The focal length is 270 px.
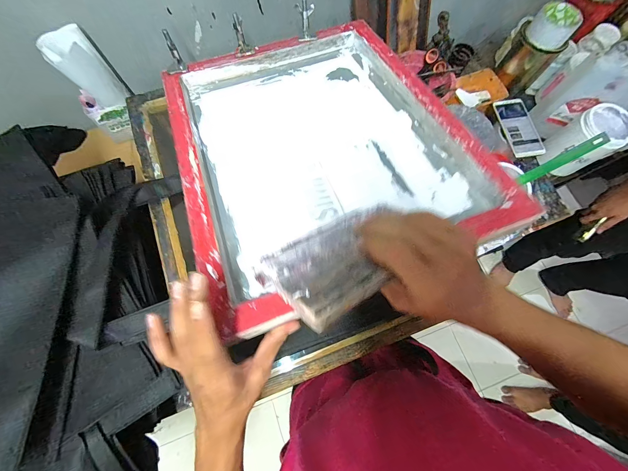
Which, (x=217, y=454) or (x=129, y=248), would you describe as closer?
(x=217, y=454)

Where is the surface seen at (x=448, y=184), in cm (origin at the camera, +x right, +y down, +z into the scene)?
(19.0, -7.2, 38.3)

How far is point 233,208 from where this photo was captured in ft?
1.275

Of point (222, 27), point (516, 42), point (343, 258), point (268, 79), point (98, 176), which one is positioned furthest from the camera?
point (516, 42)

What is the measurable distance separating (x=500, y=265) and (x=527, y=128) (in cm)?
90.7

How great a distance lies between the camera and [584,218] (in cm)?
77.2

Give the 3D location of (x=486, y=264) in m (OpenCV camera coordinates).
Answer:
(0.856, 0.146, 1.345)

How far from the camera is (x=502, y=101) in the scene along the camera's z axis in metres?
0.666

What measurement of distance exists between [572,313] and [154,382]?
170.6cm

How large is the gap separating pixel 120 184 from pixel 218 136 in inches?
7.43

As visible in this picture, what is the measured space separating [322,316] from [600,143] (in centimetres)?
52.2

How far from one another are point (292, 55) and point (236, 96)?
5.56 inches

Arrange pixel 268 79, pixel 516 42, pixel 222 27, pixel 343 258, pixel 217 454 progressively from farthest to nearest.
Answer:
pixel 516 42 > pixel 222 27 > pixel 268 79 > pixel 217 454 > pixel 343 258

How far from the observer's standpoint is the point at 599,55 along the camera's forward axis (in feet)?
1.747

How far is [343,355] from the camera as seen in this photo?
1.385ft

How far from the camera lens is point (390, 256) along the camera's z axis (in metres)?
0.213

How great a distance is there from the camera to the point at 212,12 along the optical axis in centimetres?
55.1

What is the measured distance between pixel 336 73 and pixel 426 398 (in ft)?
1.766

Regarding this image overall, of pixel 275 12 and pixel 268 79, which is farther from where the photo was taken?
pixel 275 12

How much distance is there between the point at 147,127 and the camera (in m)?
0.517

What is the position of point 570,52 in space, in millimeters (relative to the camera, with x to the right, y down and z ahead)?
(620, -443, 657)

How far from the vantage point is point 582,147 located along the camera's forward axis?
43.1 cm

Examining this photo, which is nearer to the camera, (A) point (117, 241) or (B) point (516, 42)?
(A) point (117, 241)
